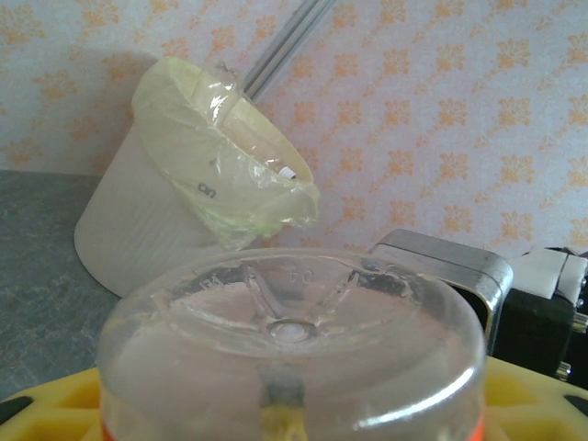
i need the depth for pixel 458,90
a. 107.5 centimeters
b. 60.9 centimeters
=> b.
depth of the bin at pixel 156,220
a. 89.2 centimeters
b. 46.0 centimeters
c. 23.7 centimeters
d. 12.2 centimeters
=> b.
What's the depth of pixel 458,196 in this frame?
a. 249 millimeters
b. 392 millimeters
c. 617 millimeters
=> c.
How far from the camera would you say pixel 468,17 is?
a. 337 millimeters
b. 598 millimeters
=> b.
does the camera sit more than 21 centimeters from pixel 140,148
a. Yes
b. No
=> a.
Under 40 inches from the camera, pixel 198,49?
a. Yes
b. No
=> a.
